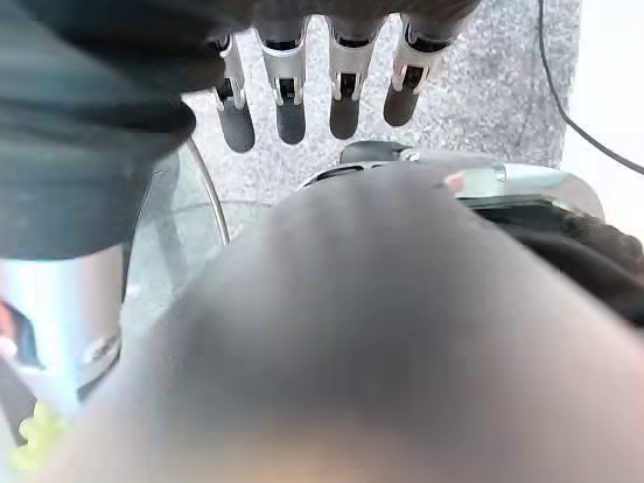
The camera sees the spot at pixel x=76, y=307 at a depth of 5.7 centimeters.
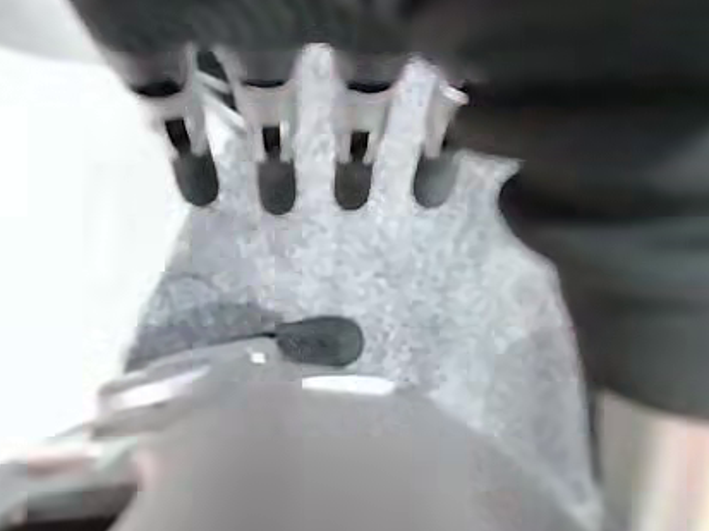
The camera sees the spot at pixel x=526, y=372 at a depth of 69.5 centimeters.
